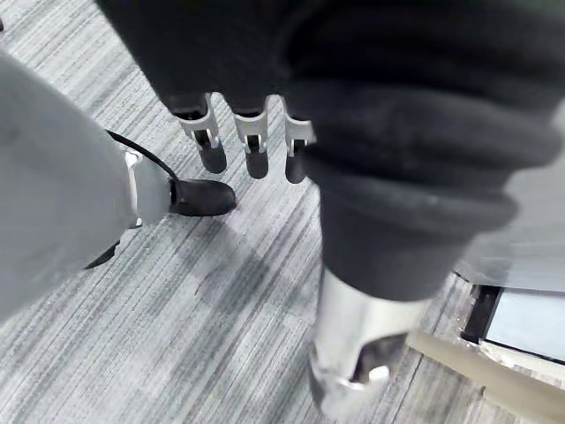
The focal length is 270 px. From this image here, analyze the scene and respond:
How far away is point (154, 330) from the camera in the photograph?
0.472 metres

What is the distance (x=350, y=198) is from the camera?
0.215 ft

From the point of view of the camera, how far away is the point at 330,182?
0.215ft

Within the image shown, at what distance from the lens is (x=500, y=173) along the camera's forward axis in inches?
2.16

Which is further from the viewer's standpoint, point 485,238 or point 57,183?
point 485,238

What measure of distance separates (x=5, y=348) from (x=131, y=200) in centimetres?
44.7

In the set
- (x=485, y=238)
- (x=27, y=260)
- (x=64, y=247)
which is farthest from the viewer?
(x=485, y=238)

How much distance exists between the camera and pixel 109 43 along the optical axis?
51.9cm

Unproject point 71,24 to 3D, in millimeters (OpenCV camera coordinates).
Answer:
(-424, -385, 515)

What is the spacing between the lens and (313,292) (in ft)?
1.740

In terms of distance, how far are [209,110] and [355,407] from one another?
156mm

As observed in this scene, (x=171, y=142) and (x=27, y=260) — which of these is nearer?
(x=27, y=260)

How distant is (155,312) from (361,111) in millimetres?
527

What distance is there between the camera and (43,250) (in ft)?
0.376

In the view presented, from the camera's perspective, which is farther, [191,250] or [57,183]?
[191,250]

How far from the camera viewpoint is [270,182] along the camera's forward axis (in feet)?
1.778

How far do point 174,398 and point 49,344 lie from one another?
226 mm

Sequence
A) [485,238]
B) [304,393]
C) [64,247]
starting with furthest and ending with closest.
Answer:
1. [304,393]
2. [485,238]
3. [64,247]

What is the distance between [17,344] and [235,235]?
39.5 cm

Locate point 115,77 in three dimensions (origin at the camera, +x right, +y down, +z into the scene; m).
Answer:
(-0.332, -0.275, 0.511)

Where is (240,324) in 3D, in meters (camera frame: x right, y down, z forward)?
(-0.090, 0.193, 0.497)

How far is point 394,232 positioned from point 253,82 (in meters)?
0.051

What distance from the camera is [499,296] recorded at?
22.14 inches
